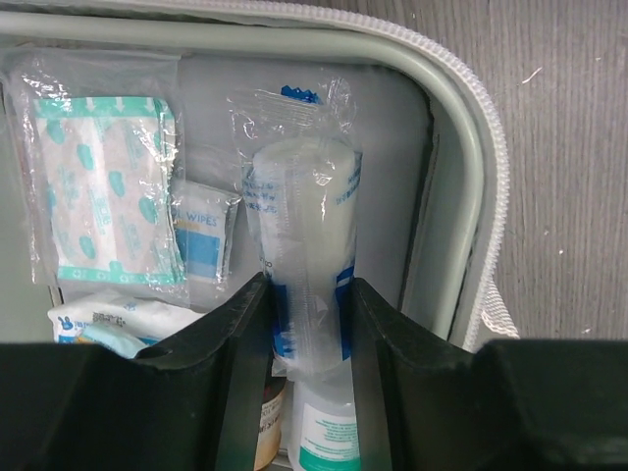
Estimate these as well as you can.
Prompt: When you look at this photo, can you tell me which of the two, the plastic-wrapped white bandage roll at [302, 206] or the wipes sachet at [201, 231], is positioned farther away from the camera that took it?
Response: the wipes sachet

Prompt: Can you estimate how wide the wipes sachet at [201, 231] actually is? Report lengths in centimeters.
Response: about 2.7 centimeters

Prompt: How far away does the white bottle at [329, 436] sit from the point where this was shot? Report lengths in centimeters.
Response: about 17.2 centimeters

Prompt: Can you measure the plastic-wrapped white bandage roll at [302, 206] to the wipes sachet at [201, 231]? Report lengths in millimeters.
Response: about 89 millimeters

